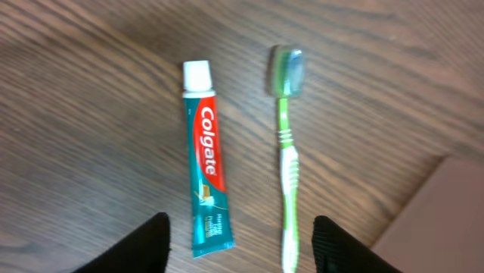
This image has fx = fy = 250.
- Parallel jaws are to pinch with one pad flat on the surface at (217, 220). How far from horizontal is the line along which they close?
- 73 deg
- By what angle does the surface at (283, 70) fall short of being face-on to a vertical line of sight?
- 64 deg
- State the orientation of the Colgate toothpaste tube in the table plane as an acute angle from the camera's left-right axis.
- 84 deg
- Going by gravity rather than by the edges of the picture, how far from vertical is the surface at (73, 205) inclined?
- 90 deg
